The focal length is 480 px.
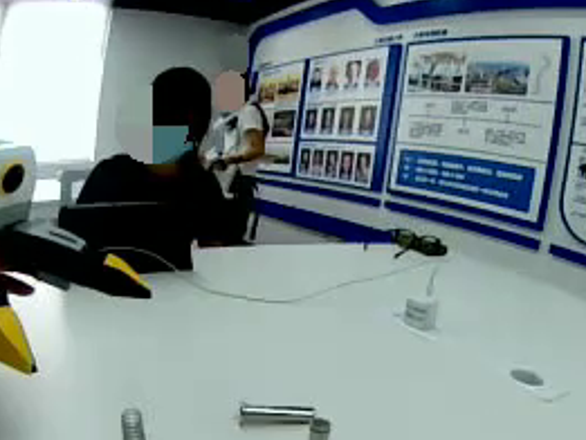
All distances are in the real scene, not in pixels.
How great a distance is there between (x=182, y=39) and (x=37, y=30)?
153.0 centimetres

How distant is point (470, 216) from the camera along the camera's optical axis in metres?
2.546

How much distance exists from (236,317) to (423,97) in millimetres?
2622

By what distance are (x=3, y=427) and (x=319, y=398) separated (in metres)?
0.264

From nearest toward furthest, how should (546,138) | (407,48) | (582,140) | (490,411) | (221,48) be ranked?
(490,411), (582,140), (546,138), (407,48), (221,48)

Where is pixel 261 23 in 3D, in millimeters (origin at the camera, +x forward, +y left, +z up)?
(4736, 366, 2120)

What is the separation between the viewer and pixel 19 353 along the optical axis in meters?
0.204

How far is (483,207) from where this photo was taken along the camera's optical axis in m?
2.466

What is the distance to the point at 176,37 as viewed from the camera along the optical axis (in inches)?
184.08

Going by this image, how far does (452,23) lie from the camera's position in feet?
8.790

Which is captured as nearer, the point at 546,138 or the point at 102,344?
the point at 102,344

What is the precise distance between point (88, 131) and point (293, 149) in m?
2.037

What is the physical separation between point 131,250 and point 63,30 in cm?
436.3

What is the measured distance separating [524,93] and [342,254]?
1.810 metres

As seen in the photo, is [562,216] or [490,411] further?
[562,216]

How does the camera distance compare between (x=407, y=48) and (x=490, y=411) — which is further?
(x=407, y=48)

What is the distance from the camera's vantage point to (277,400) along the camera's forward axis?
1.205 feet

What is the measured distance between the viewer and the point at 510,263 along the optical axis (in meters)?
2.313

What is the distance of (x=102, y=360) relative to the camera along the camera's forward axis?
16.38 inches

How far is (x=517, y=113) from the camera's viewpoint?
229.1 cm

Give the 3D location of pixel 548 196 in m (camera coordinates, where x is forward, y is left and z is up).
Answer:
(2.122, -1.248, 0.184)

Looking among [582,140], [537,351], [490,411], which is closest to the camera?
[490,411]

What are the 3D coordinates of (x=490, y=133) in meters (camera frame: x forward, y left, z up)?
(2.433, -1.050, 0.527)
